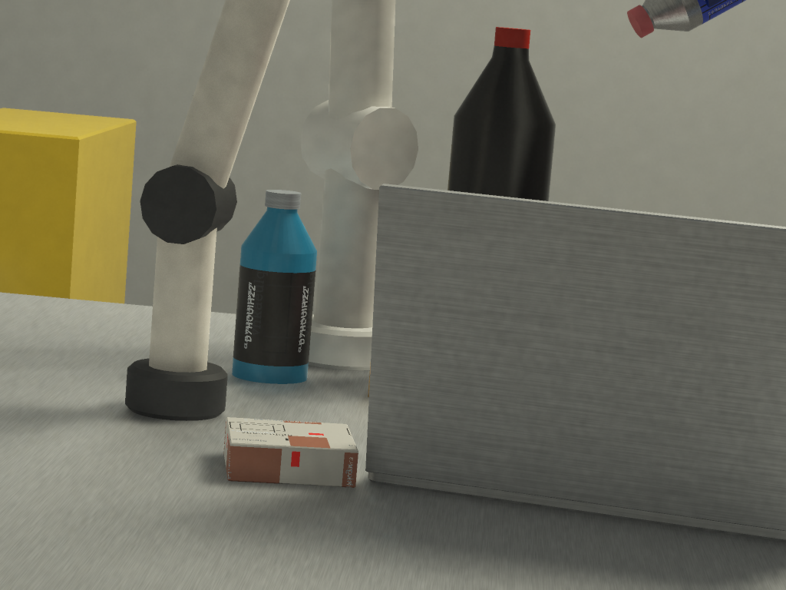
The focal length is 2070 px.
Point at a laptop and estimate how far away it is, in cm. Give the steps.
Pixel: (580, 359)
Edges: (566, 510), (599, 206)
Span in the image = √((599 − 566)² + (510 − 206)²) = 306 px
True span ≈ 21.0 cm
Depth = focal length × true span / span in the image = 2070 × 21.0 / 306 = 142.1 cm
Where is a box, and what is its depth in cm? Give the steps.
Pixel: (290, 452)
Edges: (224, 448), (357, 456)
Span in the image = √((357 − 224)² + (456 − 448)²) = 133 px
True span ≈ 9.0 cm
Depth = focal length × true span / span in the image = 2070 × 9.0 / 133 = 140.1 cm
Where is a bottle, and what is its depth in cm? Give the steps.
Pixel: (275, 296)
Edges: (269, 382), (283, 190)
Span in the image = √((283 − 269)² + (382 − 190)²) = 193 px
True span ≈ 16.2 cm
Depth = focal length × true span / span in the image = 2070 × 16.2 / 193 = 173.8 cm
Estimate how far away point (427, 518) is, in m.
1.341
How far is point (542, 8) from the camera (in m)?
4.995
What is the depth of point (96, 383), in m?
1.681
